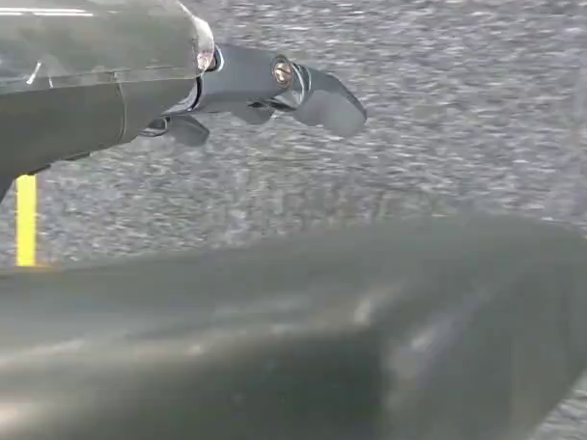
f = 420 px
- How far is the grey speckled carpet floor seen at (x=443, y=133) from me, looking through this camera? Report lengths in mm.
- 461 mm
- Depth-wise, the surface at (x=101, y=173) or the surface at (x=473, y=167): which comes first?
- The surface at (x=473, y=167)
- From the camera, how far is the surface at (x=406, y=148)? Report lengths in mm.
- 473 mm
- Tell me how far into the scene the surface at (x=555, y=202) sits, measured from the camera. Report lengths in mm.
- 437 mm
- Give me the depth of the surface at (x=364, y=82). Report lengths in mm.
- 481 mm
- If I'm looking through this camera, how far away is the surface at (x=425, y=178)? Report lengths in mm.
- 470 mm
- depth from camera for the surface at (x=433, y=149)
Report lengths in mm.
- 466 mm
- Judging from the image, how far is the surface at (x=101, y=173) from the grey speckled carpet floor seen at (x=443, y=133)? Report lengths in mm.
- 469 mm
